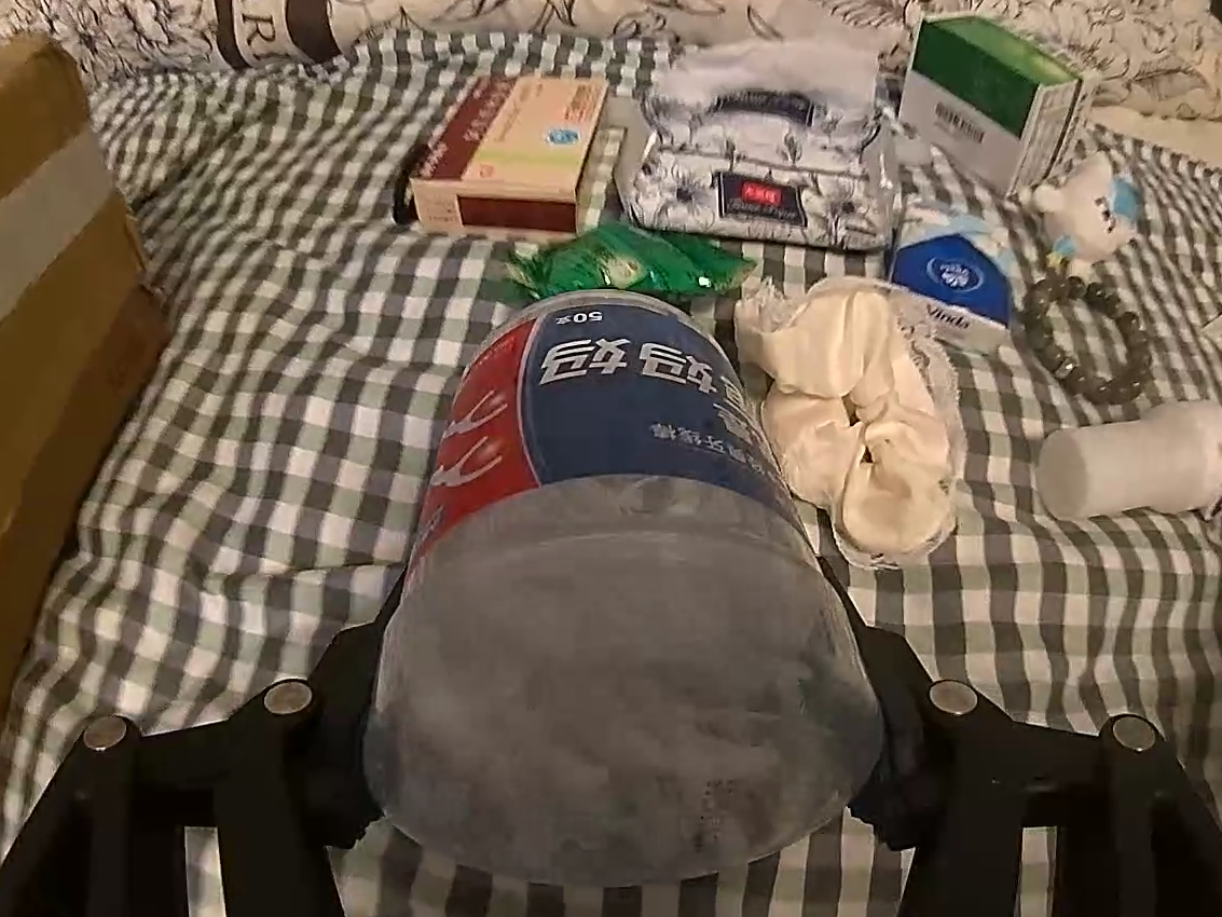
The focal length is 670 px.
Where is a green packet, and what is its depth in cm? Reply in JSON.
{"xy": [609, 256], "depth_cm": 22.6}
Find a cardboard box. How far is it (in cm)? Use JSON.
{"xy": [987, 95], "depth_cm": 28.6}
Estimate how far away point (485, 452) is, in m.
0.093
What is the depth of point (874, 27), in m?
0.374
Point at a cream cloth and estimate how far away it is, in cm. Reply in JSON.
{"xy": [855, 426], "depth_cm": 18.8}
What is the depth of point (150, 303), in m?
0.223
